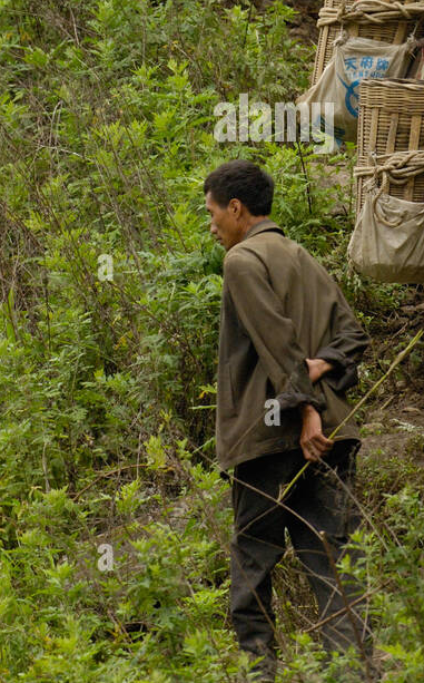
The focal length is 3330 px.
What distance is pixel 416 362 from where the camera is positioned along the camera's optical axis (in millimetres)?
15830

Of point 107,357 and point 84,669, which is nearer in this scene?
point 84,669

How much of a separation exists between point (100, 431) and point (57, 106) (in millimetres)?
3623

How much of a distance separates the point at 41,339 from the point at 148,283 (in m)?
0.66

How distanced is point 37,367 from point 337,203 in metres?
2.49

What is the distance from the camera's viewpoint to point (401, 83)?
42.1 ft

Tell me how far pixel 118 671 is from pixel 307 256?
160 cm

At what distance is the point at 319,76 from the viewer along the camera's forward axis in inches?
620

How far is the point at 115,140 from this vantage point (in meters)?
16.1

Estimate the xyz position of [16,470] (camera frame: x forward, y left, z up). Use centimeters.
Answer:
(1377, 81, -53)

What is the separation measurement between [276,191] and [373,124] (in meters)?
3.04

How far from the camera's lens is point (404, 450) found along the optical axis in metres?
14.1

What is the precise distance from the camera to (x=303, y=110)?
15.6m

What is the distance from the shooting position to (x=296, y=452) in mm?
10261

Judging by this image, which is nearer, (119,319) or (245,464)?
(245,464)

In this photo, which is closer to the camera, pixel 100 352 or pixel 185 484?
pixel 185 484

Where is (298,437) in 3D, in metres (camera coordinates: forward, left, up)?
(10.16, -0.26, -0.29)

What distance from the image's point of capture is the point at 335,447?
10.5 meters

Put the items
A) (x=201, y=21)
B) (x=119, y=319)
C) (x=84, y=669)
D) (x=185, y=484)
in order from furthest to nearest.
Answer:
(x=201, y=21), (x=119, y=319), (x=185, y=484), (x=84, y=669)

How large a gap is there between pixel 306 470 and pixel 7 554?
258 cm

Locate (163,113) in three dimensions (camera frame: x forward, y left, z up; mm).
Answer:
(16456, 243, 1128)

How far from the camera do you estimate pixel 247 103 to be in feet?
57.6

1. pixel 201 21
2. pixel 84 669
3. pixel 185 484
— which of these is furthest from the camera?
pixel 201 21
